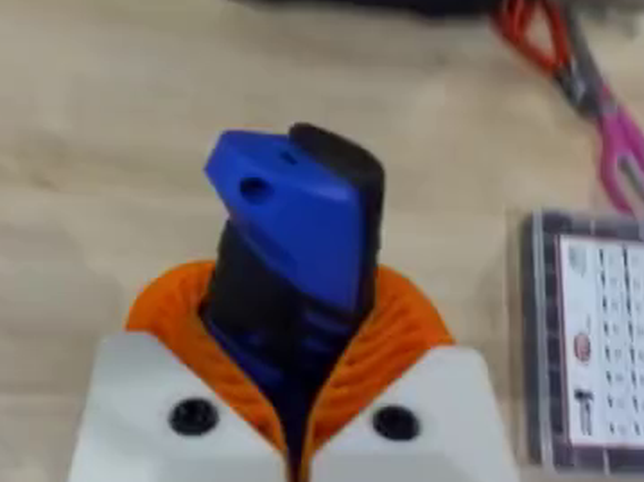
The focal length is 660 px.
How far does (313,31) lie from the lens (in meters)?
0.54

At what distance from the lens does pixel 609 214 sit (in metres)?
0.55

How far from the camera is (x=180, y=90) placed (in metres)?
0.50

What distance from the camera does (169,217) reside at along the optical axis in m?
0.47

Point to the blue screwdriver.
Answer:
(291, 203)

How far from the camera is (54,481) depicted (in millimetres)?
415

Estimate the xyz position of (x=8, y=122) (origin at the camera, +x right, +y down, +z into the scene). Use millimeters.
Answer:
(-225, -85, 456)

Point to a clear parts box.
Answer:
[605, 364]

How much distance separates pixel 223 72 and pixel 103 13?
0.10 meters

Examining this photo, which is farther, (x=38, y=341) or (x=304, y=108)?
(x=304, y=108)

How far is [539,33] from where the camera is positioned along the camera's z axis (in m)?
0.59

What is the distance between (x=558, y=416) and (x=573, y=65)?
30.2 cm

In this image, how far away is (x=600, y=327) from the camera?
510 mm

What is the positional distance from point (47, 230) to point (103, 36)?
6.11 inches

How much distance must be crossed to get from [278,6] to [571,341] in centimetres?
34.7

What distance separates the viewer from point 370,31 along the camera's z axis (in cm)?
55.2

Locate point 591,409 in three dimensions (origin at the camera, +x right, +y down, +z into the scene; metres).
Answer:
(0.196, 0.124, 0.493)

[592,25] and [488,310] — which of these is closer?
[488,310]

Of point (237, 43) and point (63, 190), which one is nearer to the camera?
point (63, 190)
